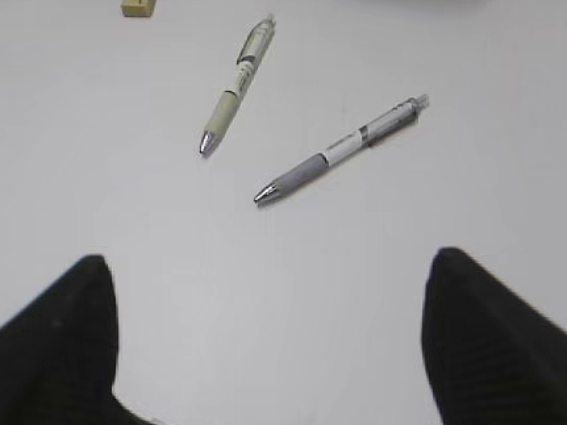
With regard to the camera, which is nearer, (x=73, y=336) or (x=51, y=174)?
(x=73, y=336)

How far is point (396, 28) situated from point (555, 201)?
181 mm

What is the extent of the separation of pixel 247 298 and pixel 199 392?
0.057 m

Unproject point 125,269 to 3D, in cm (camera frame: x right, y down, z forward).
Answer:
(-9.2, 3.3, 37.8)

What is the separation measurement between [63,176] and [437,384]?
13.72 inches

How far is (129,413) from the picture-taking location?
335mm

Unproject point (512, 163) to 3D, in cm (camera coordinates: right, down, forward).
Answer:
(14.5, -3.1, 41.1)

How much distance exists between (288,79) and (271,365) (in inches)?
8.28

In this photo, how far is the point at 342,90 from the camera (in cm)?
45.2

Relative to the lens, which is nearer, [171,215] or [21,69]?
[171,215]

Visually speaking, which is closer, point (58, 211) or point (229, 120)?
point (58, 211)

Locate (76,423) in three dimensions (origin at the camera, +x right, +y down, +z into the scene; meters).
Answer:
(-0.032, 0.032, 0.102)

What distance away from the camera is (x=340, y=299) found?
1.191ft

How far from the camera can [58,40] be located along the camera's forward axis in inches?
19.35

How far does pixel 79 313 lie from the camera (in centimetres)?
10.0

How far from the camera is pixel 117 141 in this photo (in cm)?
43.2

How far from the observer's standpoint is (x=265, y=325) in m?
0.356

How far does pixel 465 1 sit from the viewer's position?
502 millimetres

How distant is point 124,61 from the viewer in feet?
1.561

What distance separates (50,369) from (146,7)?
0.454 metres

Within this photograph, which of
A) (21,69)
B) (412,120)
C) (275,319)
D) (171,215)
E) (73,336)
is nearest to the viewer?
(73,336)

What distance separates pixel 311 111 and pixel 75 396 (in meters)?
0.358

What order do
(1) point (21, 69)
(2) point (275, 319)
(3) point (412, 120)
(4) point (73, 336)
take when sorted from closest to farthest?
(4) point (73, 336) < (2) point (275, 319) < (3) point (412, 120) < (1) point (21, 69)
